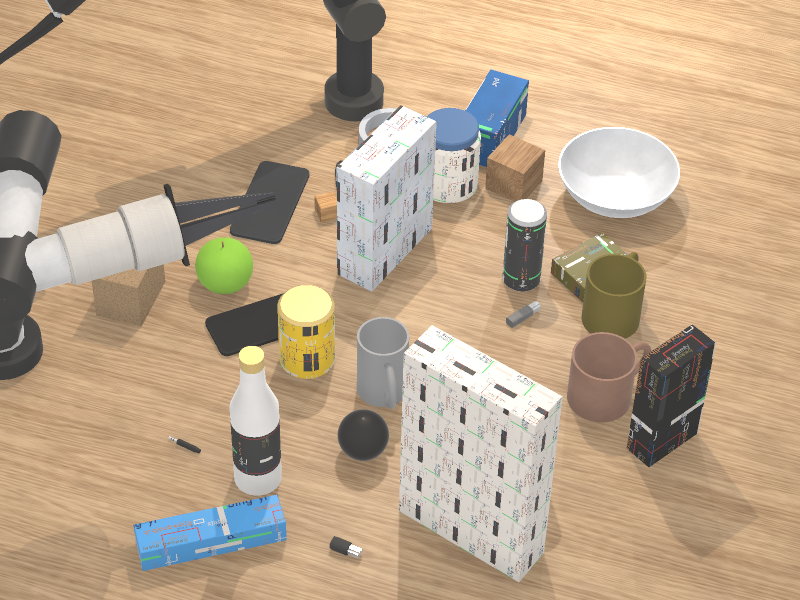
Question: Give me the depth of the box at (670, 395). [m] Return JSON.
Answer: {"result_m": 2.46}

Question: The can at (524, 245) — how wide is it in reality in m? Return JSON.
Answer: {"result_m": 0.05}

